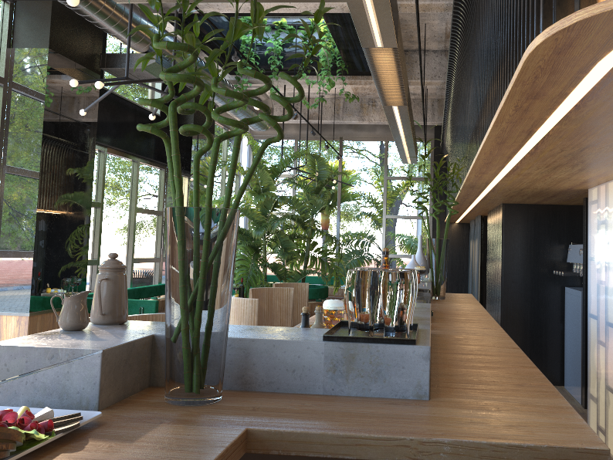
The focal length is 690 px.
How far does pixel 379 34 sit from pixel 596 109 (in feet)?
2.91

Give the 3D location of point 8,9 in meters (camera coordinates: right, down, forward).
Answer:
(-2.84, -2.11, 6.70)

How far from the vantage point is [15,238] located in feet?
21.9

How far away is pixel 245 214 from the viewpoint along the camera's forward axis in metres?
10.8

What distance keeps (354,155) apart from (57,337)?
41.6ft

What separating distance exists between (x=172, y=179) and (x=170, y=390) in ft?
1.87

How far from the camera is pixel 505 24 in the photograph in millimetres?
2814

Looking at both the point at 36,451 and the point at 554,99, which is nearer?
the point at 36,451

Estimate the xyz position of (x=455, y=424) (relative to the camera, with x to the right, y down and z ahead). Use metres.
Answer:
(0.37, 0.48, 1.69)

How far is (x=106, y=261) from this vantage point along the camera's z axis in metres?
2.34

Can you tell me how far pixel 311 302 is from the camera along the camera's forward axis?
1035 cm

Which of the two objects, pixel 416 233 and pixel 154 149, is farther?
pixel 416 233

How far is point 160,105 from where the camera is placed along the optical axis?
196 centimetres

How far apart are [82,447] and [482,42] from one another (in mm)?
3443

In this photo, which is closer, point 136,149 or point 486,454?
point 486,454

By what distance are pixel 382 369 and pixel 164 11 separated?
254 inches

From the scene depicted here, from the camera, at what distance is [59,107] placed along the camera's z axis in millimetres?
6931

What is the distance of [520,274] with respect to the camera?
7.65 metres

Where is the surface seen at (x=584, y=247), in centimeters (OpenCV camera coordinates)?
(272, 17, 654)

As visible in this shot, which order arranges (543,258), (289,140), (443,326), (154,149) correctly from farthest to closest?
(289,140) → (154,149) → (543,258) → (443,326)

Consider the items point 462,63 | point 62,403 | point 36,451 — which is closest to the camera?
point 36,451

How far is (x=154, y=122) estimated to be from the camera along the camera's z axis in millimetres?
9901

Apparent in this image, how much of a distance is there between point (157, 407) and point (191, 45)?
1.00 meters
